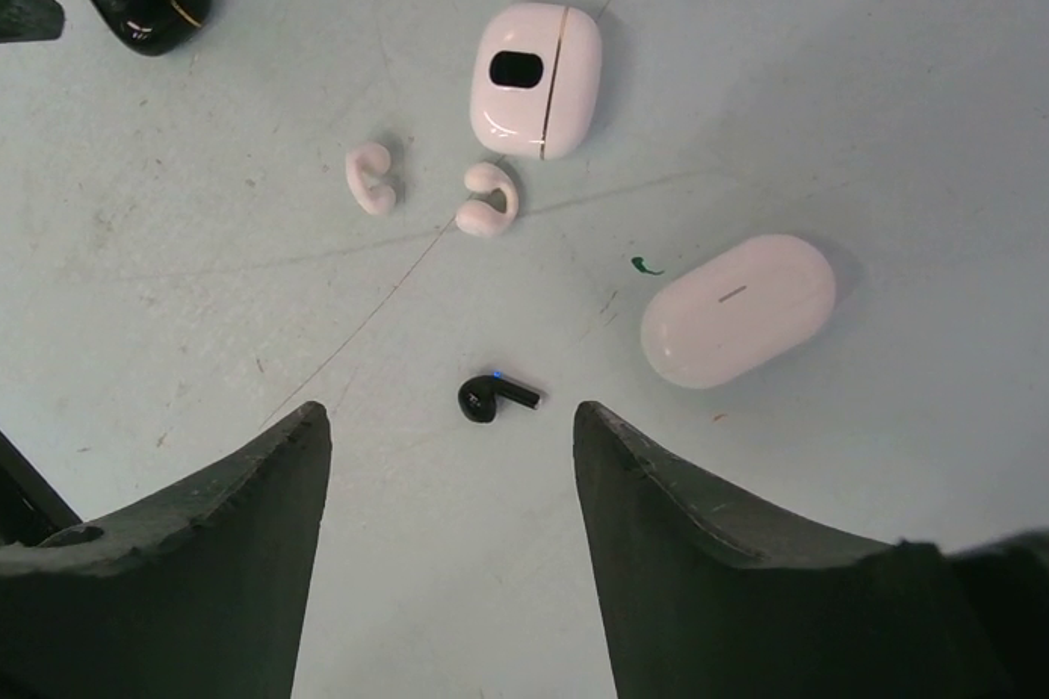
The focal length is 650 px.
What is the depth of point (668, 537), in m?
0.083
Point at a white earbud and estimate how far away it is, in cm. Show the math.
Location: (479, 218)
Edges: (481, 237), (497, 166)
Size in the image = √((497 - 481)² + (237 - 166)²) = 73 px
True size ≈ 2.7 cm
Depth = focal length × true size / size in the image = 650 × 2.7 / 73 = 24.0 cm
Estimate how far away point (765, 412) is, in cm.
24.1
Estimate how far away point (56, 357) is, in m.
0.291
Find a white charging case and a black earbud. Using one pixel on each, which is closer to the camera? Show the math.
White charging case: at (537, 71), depth ≈ 22.5 cm
Black earbud: at (487, 388), depth ≈ 25.1 cm
Depths: 22.5 < 25.1
Answer: white charging case
